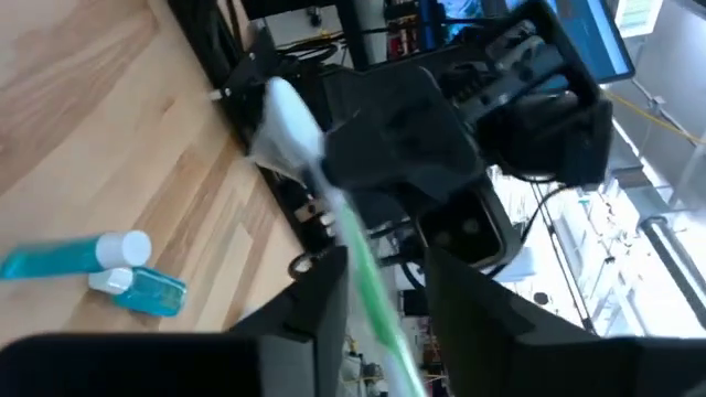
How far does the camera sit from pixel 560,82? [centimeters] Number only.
17.1

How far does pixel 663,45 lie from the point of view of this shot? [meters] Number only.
3.104

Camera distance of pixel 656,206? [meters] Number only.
3.412

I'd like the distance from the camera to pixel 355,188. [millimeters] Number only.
135

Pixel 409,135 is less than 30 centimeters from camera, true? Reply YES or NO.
YES.

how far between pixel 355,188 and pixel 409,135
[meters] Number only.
0.049

